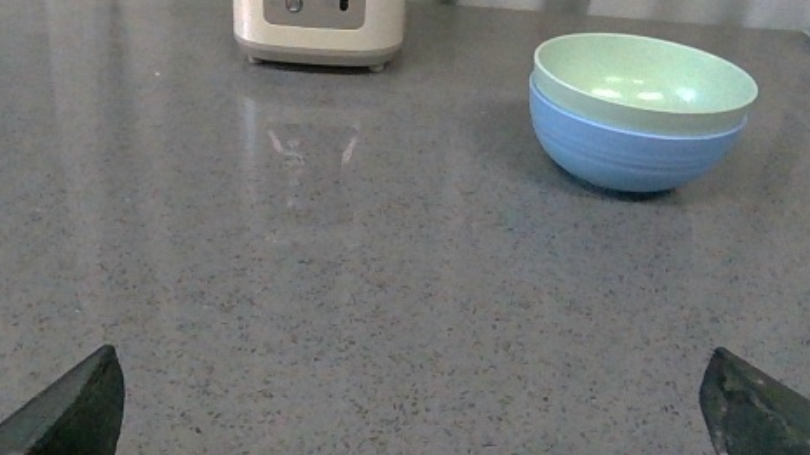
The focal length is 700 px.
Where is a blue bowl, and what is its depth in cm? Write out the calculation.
Position in the image: (607, 156)
Endpoints: (536, 128), (717, 161)
Span in the image = √((717 - 536)² + (161 - 128)²) = 184 px
Physical span ≈ 11.0 cm
Depth = focal length × physical span / span in the image = 700 × 11.0 / 184 = 41.8 cm
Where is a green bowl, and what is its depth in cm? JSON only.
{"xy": [641, 84], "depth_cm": 50.0}
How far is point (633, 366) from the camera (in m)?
0.314
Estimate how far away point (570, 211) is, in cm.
42.6
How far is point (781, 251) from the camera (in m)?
0.398
